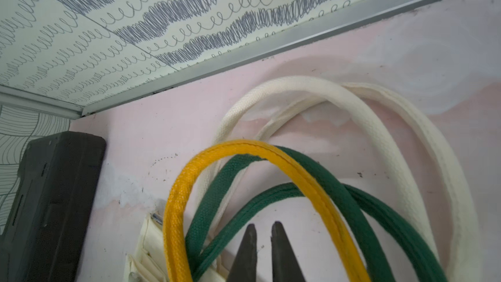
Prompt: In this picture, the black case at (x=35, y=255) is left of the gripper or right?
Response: Left.

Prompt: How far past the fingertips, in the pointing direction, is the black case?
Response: Approx. 10cm.

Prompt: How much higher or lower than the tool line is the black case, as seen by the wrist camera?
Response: Down by 18cm.

